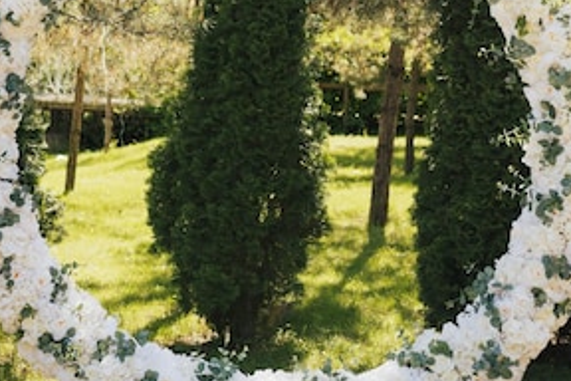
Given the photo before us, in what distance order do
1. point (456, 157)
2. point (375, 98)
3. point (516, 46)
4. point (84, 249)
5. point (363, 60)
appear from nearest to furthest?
point (516, 46) → point (456, 157) → point (84, 249) → point (363, 60) → point (375, 98)

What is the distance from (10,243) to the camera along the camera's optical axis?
5535 mm

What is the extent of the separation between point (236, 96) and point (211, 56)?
31cm

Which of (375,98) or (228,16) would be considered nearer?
(228,16)

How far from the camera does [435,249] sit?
6.77 metres

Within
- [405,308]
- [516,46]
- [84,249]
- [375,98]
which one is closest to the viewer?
[516,46]

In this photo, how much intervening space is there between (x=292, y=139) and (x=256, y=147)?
224mm

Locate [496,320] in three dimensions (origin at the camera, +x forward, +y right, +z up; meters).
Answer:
(5.52, 0.99, -0.61)

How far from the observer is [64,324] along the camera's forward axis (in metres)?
5.59

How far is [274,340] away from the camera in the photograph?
7541 mm

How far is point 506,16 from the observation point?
17.8ft

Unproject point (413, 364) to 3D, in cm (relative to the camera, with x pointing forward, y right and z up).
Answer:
(561, 61, -82)

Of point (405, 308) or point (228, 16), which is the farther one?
point (405, 308)

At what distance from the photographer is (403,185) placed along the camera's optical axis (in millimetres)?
14838

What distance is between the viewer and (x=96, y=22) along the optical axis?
9.53 m

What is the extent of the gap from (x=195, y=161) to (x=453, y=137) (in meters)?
1.56

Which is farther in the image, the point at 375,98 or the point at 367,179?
the point at 375,98

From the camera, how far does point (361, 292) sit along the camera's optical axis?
9.31 meters

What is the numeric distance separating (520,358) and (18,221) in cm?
244

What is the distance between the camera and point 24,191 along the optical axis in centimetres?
565

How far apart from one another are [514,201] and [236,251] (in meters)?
1.69

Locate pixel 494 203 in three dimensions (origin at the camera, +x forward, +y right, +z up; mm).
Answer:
(6580, 1174, -71)

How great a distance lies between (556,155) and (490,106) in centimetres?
114
